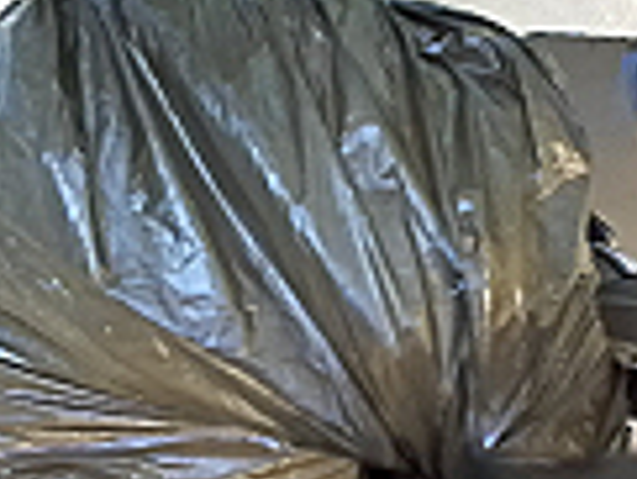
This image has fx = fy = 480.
Prompt: How far is the point at 260,39 from me, looking through this camera? A rough figure will do.
Response: 15 centimetres.

Prompt: What is the distance between the camera and the trash bag @ 265,244? A rough figure will do.
Response: Estimated at 14 centimetres.

Prompt: What's the 3D distance the point at 286,213 to the point at 355,234? A rough figure will do.
Response: Roughly 2 centimetres.

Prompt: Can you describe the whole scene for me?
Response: A dark, shiny plastic bag fills most of the view, with its folds gathering together toward the bottom. Light reflects off the creases, and parts of it look brownish. A pale area and some dark, unclear shapes can be seen along the right side.

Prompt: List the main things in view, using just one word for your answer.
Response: Bag

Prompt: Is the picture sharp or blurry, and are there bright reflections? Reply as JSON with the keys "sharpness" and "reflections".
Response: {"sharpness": "blurry", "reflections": true}

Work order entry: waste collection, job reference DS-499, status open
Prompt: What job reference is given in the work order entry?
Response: DS-499

Prompt: need distance the trash bag @ 265,244 to the point at 265,339
A rough figure will do.
Response: 3 centimetres or so.

